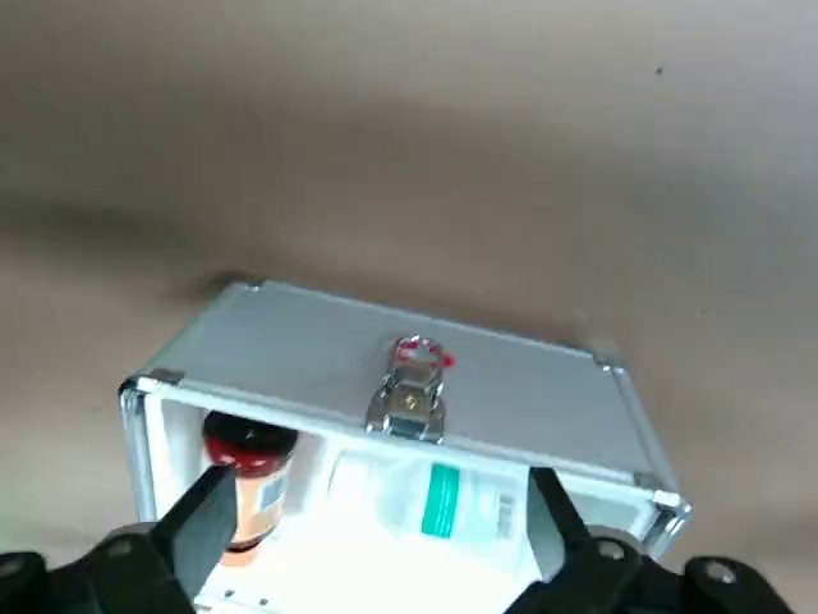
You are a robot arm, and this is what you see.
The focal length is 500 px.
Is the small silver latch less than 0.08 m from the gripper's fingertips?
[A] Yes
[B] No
[A] Yes
